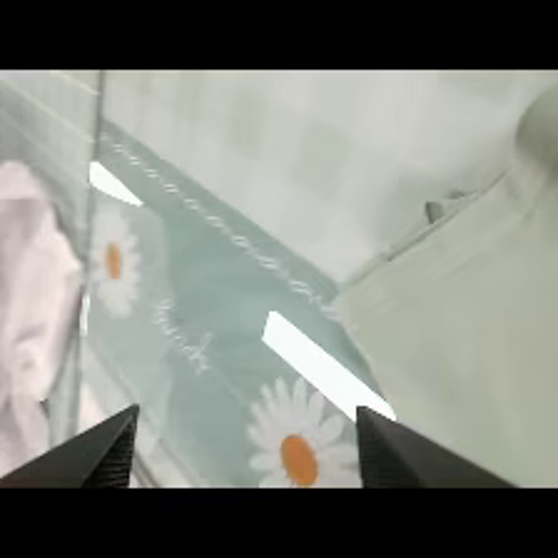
Which is nearest the camera out of the spot at pixel [310, 217] and the spot at pixel [414, 158]?
spot at pixel [414, 158]

Is the camera closer to the spot at pixel [367, 113] than to the spot at pixel [190, 215]? Reply YES or NO.
YES

How far is the spot at pixel [290, 208] away from the spot at pixel [367, 113] in millimetres? Number only.
83

how far apart the spot at pixel [414, 158] and the spot at pixel [133, 387]
Measure in millimetres. Number only.
422

Give me the depth of the spot at pixel [123, 337]. Measure in millimetres. Number only.
626

